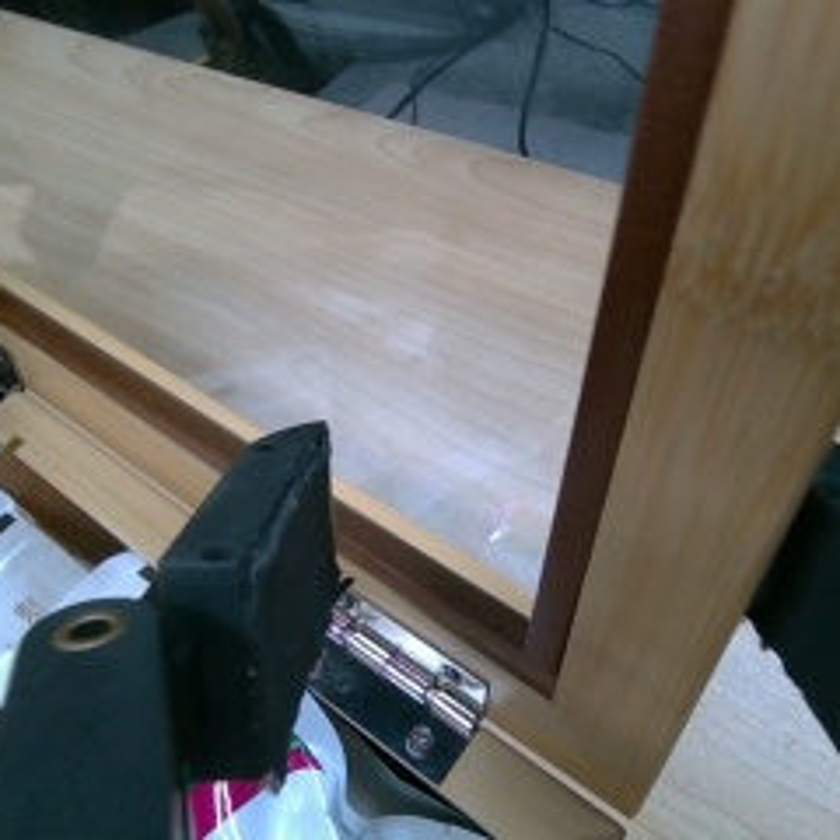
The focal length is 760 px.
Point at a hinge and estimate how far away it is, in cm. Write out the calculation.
Pixel: (400, 691)
Opposite edges: (363, 731), (423, 644)
Span in pixels = sqrt((423 - 363)^2 + (731 - 644)^2) = 106 px
True span: about 1.8 cm
Distance = focal length * true span / span in pixels = 760 * 1.8 / 106 = 12.9 cm
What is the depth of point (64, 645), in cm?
6.4
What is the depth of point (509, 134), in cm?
139.0
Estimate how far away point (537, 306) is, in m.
0.273
